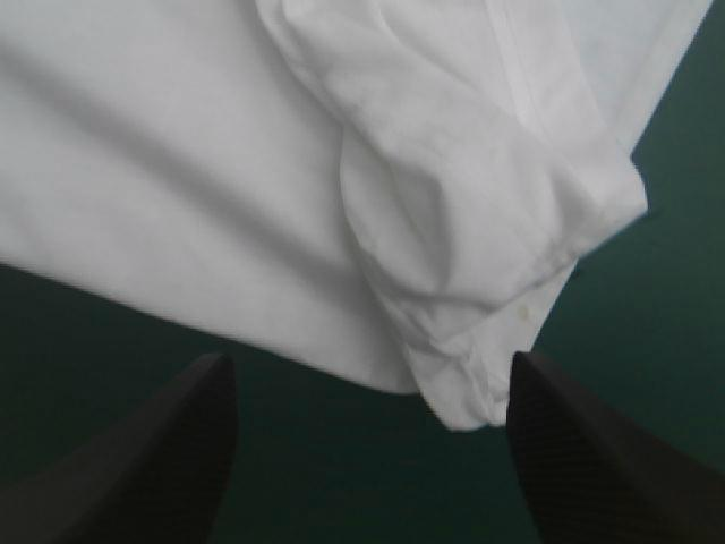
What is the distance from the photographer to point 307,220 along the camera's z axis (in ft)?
0.666

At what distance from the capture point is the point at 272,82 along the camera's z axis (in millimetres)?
190

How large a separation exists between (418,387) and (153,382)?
0.350 ft

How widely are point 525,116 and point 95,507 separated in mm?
158

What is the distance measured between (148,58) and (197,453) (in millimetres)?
143

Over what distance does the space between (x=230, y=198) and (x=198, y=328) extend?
0.054 m

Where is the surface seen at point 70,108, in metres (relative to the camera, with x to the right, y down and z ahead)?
(-0.102, -0.048, 0.197)

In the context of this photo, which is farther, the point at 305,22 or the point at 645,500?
the point at 305,22

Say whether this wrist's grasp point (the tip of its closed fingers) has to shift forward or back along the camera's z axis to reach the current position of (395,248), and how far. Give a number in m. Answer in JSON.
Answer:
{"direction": "forward", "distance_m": 0.070}

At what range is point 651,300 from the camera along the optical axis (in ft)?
0.666

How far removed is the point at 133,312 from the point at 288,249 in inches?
2.68

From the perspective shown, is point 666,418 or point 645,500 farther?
point 666,418

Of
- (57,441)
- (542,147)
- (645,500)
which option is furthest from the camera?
(57,441)

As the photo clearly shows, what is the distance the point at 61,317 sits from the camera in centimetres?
22.3

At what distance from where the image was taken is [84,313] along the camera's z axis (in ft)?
0.727

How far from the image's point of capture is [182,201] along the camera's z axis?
0.673 feet

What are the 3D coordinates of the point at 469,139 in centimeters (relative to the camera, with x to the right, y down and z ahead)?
(3.3, -3.2, 17.2)

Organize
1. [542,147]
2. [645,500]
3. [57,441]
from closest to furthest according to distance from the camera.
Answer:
[645,500], [542,147], [57,441]

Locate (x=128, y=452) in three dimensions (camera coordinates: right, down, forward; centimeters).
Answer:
(-3.3, 3.0, 8.1)

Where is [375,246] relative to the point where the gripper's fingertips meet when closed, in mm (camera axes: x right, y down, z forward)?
(4, -32, 72)

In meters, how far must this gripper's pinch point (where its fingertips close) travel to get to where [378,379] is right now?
0.099

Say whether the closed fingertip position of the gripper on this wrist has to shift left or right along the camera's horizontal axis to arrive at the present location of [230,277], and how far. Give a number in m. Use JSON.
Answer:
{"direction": "left", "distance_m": 0.051}

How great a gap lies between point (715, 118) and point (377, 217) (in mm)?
115

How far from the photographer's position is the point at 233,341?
0.722 ft

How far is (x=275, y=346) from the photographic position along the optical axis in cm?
21.9

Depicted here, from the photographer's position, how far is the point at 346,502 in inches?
9.28
